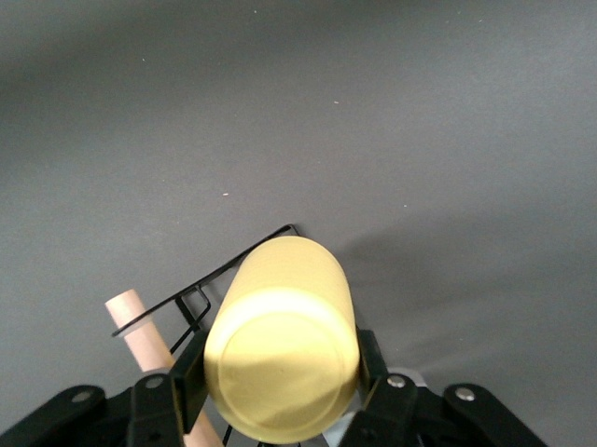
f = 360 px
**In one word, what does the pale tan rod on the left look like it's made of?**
Wood

**Is the point at pixel (x=140, y=326) more remote from the camera than pixel (x=252, y=83)? Yes or no?**
No.

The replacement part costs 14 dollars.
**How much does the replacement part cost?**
14 dollars

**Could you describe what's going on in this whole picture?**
A black gripper reaches in from the bottom edge, with a pale yellow cylindrical object between its fingers. Behind it are a thin black wire frame and a light wooden rod, all against a plain grey surface. A few tiny pale specks are scattered over the grey.

**Camera-to-yellow cup at pixel (x=280, y=349) range?**
0.138 m.

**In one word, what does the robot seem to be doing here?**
Grasping

**So is pixel (x=396, y=109) further from the camera than 0.2 m, would you say? Yes or no?**
Yes.

